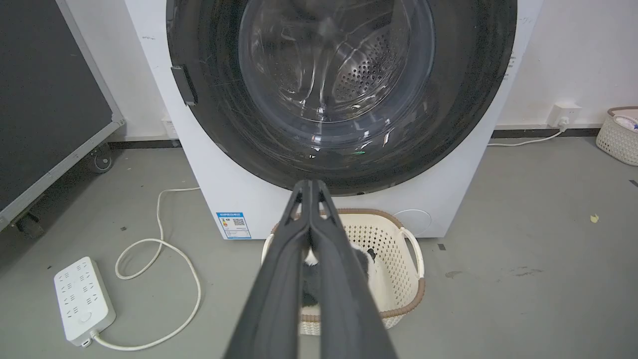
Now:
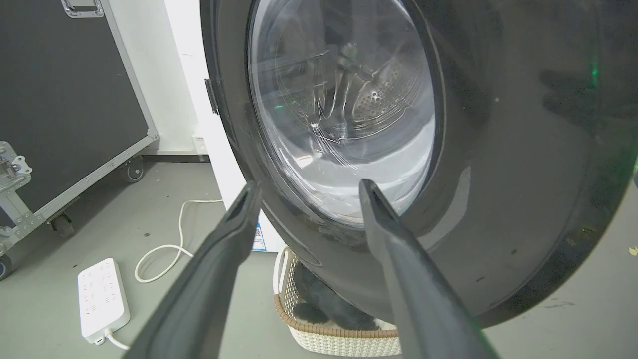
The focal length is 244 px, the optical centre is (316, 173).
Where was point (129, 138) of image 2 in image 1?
[93, 127]
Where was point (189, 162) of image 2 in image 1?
[160, 148]
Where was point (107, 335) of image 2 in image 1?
[93, 337]
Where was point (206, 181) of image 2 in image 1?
[181, 168]
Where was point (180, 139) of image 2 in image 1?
[148, 123]
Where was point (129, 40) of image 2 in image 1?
[80, 15]
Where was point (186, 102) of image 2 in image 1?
[152, 83]
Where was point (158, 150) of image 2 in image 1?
[126, 136]
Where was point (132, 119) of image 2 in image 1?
[92, 105]
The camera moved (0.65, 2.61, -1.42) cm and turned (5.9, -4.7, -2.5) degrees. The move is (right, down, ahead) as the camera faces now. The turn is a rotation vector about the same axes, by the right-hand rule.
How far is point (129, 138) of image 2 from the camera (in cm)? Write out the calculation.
Same point in image 1: (93, 127)
Lens distortion: too large to triangulate
Depth ≈ 101.8 cm
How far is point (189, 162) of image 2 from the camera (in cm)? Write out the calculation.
Same point in image 1: (160, 148)
Lens distortion: small
With the camera's turn undone = (160, 148) rotated by (-5.9, 4.7, 2.5) degrees = (188, 168)
Shift in y = 168 - 162 = 6 px, too small to triangulate
Depth ≈ 122.9 cm
